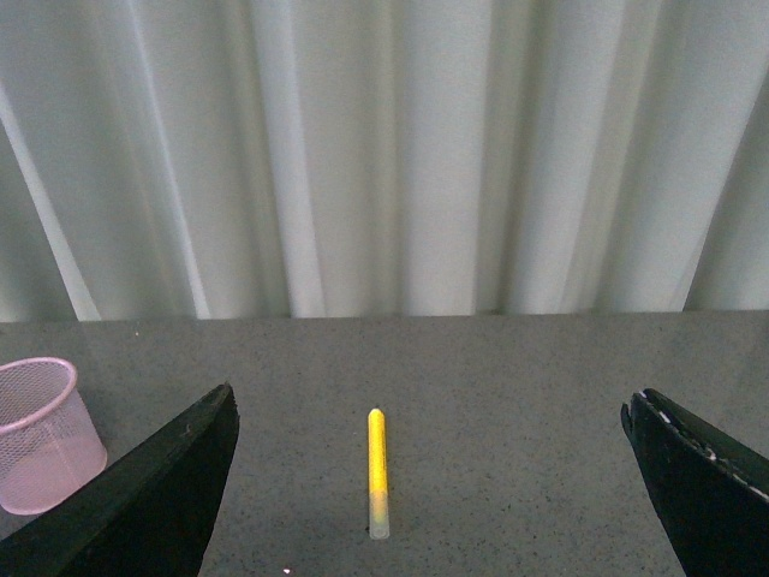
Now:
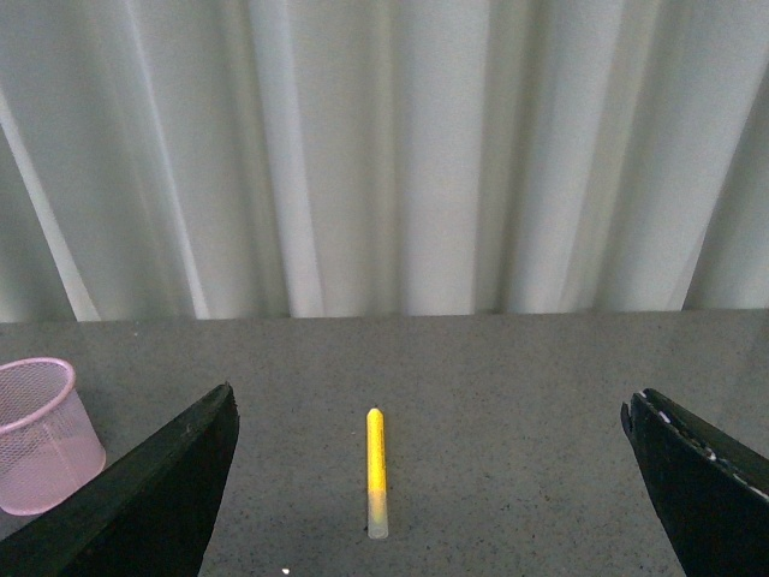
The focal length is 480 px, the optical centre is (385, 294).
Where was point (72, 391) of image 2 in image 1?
[74, 391]
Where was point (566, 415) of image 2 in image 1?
[567, 416]
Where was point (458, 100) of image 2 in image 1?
[460, 100]
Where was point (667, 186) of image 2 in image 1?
[668, 187]
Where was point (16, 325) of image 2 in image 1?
[17, 324]
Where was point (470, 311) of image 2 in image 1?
[471, 312]
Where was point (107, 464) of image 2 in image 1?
[108, 464]
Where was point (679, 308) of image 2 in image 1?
[680, 309]
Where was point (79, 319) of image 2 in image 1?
[81, 318]
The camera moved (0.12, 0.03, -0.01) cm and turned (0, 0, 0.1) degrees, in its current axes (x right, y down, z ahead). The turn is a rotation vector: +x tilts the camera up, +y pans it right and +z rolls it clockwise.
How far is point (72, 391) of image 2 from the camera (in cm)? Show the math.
In image 1: (74, 391)
Lens distortion: small
Corrected for the turn = (74, 391) rotated by (0, 0, -0.1) degrees = (74, 392)
Disparity in x = 74 - 72 = 2 px, too small to triangulate
Estimated depth: about 37.0 cm
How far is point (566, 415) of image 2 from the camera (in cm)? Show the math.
In image 1: (567, 416)
Lens distortion: small
Corrected for the turn = (567, 416) rotated by (0, 0, -0.1) degrees = (567, 416)
Disparity in x = 567 - 566 = 1 px, too small to triangulate
Estimated depth: about 48.2 cm
